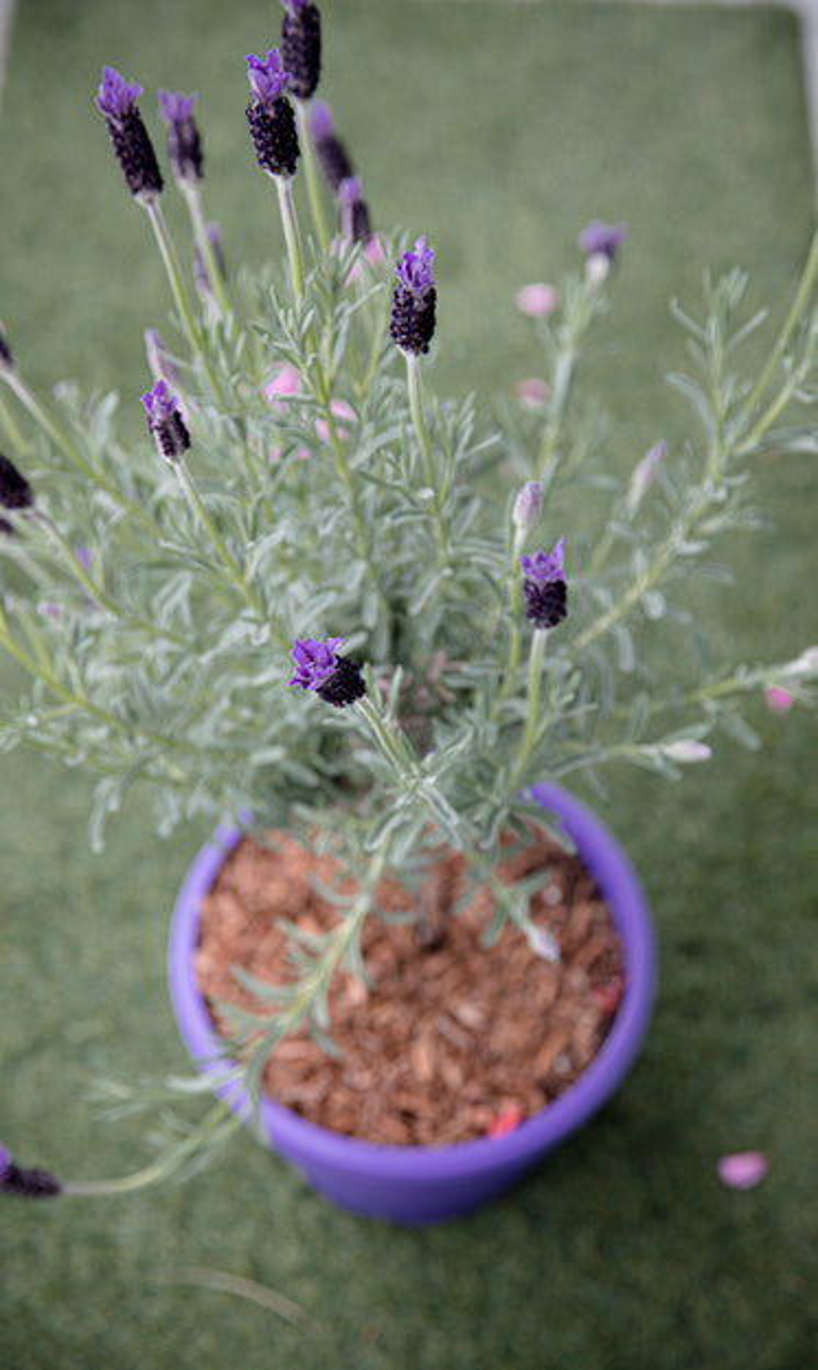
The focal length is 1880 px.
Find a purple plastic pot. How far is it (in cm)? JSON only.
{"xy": [459, 1162], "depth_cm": 76.0}
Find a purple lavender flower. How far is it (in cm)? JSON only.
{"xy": [130, 137], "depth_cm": 55.5}
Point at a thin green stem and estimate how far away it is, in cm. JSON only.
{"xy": [180, 292], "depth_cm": 57.3}
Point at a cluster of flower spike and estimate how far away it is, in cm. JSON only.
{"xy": [413, 301], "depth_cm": 51.8}
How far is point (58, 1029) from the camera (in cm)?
95.2
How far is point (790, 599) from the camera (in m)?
1.099
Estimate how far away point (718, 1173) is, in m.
0.901
